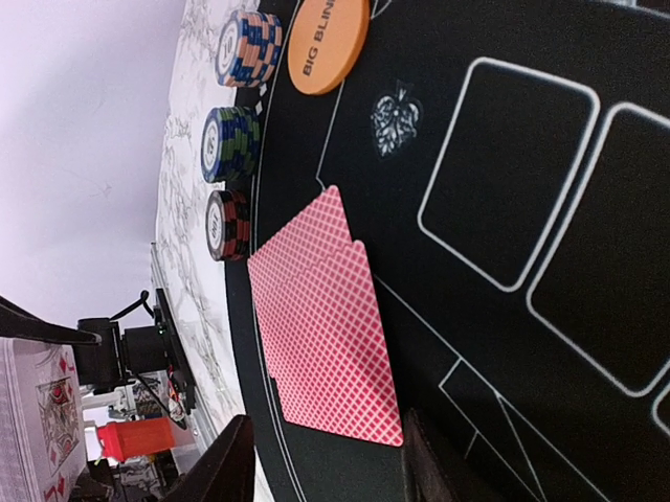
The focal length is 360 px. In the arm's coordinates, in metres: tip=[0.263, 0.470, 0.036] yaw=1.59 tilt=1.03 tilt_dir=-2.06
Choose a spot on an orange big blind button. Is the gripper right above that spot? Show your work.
Orange big blind button: at (329, 31)
Going straight down, the gripper lands at: (376, 413)
Offset right in the picture ≈ -0.017 m
Offset up in the picture ≈ 0.128 m
Picture right, in the arm's axes = (cos(yaw), sin(yaw)) = (cos(1.59), sin(1.59)) = (-0.019, 1.000)
Picture up, in the arm's axes = (-sin(yaw), cos(yaw)) = (-1.000, -0.019)
Move = offset right × picture right + offset up × picture up = -0.017 × (-0.019, 1.000) + 0.128 × (-1.000, -0.019) = (-0.128, -0.019) m
Goal = tip + move = (0.263, 0.470) + (-0.128, -0.019) = (0.135, 0.451) m
Distance to move = √((-0.128)² + (-0.019)²) = 0.129 m
Lined up (within 0.02 m)? 0.129 ≥ 0.02, so no
